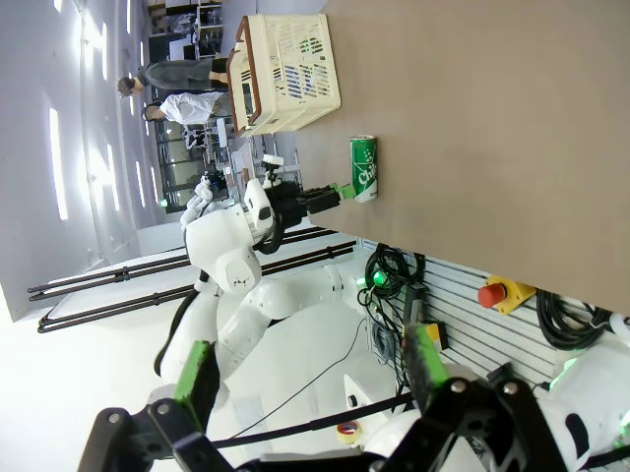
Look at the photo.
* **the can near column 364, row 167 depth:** 70.8 centimeters
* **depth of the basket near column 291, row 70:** 74.5 centimeters
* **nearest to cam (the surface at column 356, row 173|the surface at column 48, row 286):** the surface at column 356, row 173
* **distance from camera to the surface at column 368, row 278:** 102.7 centimeters
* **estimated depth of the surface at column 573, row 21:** 24.4 centimeters
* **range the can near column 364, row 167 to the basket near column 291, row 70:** 28.9 centimeters
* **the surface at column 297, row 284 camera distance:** 99.1 centimeters
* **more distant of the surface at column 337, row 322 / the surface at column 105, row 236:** the surface at column 105, row 236
